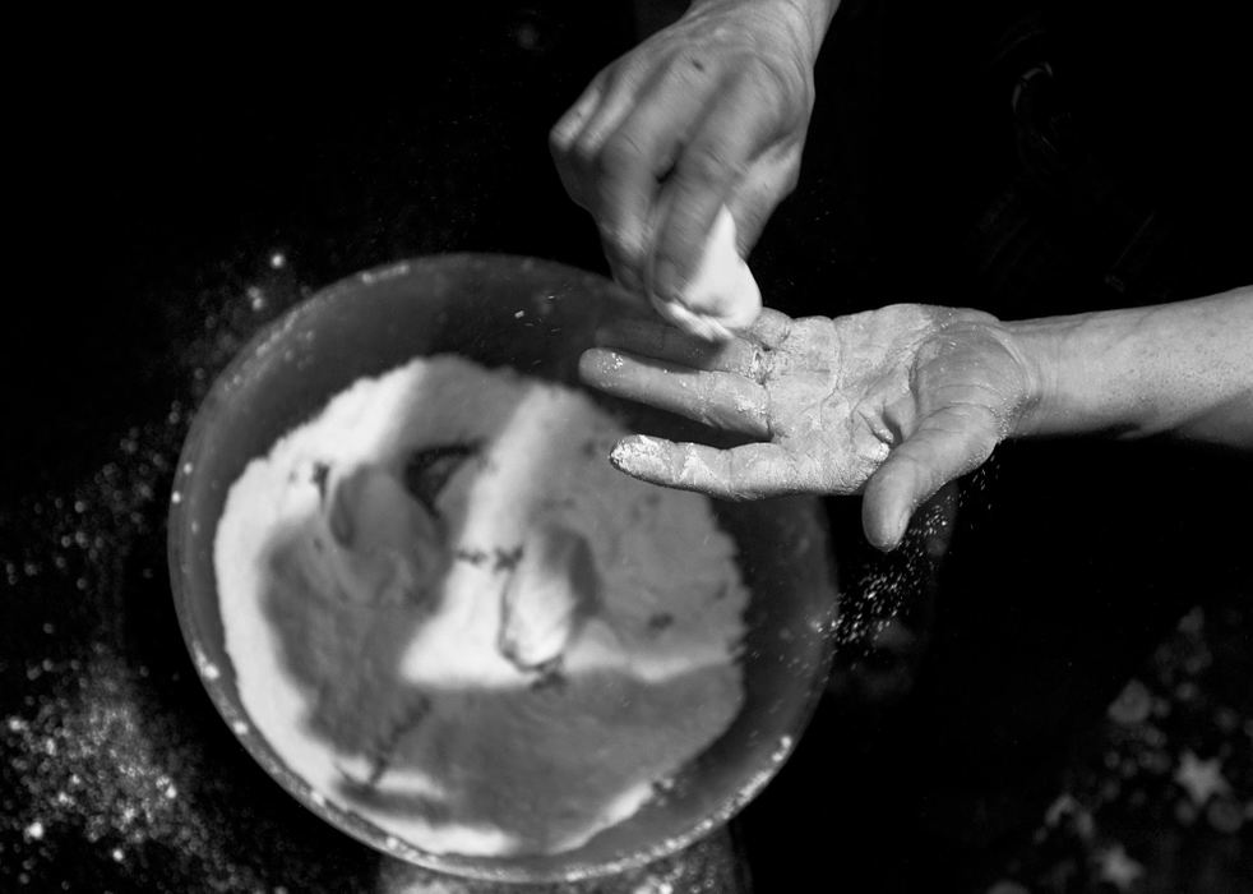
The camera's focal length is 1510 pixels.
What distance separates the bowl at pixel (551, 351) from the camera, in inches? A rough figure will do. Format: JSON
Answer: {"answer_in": 31}
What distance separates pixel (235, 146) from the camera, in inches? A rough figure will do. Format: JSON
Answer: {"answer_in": 33}
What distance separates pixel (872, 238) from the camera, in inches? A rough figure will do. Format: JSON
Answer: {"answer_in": 32}
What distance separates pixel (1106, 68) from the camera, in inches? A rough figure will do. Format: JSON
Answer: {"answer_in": 30}
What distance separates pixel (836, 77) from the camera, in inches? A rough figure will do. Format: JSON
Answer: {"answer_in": 31}
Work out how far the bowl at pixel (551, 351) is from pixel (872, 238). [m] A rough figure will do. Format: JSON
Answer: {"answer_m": 0.19}
